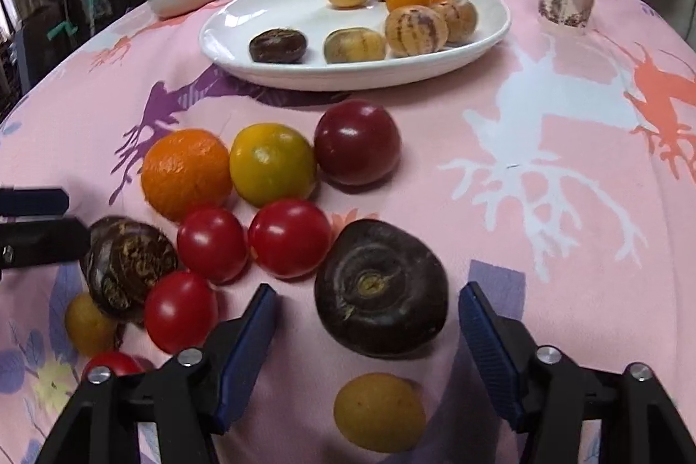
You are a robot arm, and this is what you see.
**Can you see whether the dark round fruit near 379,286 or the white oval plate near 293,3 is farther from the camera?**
white oval plate

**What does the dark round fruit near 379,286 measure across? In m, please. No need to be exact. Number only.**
0.04

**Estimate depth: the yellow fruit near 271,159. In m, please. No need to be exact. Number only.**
0.13

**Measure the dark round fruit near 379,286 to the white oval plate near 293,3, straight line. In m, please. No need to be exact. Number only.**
0.32

